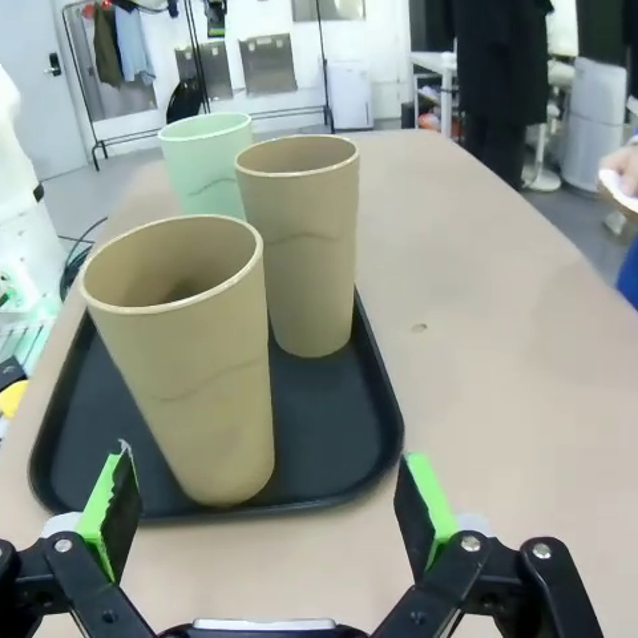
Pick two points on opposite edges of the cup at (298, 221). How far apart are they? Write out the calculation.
Physical span ≈ 17.0 cm
Edge pixels: (298, 136), (298, 355)
Apparent span = 355 − 136 = 219 px
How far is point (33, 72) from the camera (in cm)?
327.4
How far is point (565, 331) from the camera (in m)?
0.369
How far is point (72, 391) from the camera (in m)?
0.379
